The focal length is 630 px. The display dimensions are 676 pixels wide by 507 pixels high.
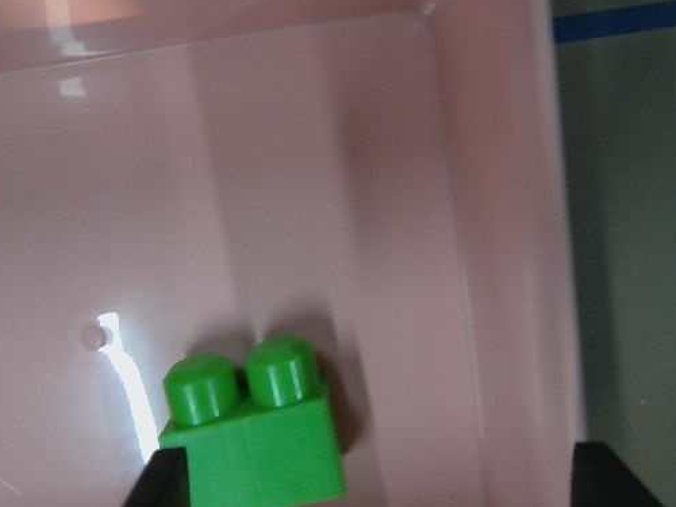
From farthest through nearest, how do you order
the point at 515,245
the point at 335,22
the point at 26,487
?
the point at 26,487
the point at 335,22
the point at 515,245

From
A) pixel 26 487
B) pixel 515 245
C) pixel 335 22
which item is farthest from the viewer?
pixel 26 487

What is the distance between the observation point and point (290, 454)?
23.4 centimetres

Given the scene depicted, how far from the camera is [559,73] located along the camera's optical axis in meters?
0.248

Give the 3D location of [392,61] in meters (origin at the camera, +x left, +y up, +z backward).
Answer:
(-0.022, 0.076, -0.246)

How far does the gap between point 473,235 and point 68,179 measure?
162mm

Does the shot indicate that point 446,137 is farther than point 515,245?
Yes

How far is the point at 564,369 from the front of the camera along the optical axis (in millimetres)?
168

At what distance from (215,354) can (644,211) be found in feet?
0.604

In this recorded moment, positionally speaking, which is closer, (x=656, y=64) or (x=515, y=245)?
(x=515, y=245)

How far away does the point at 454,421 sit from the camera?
10.49 inches

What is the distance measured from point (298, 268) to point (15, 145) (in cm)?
12.4

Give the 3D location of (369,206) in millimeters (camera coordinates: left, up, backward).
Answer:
(-13, 19, -254)

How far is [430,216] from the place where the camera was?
0.255 meters

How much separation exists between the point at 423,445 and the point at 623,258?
11.3cm

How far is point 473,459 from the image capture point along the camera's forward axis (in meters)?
0.268

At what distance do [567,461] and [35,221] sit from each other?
21.3cm

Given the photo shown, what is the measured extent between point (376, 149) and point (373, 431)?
0.387 feet

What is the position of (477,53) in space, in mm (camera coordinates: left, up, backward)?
(-45, 65, -202)

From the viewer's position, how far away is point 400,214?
0.254 meters

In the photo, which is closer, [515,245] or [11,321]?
[515,245]

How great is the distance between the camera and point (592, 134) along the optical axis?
0.252 metres

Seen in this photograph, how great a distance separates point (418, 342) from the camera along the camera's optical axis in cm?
26.2
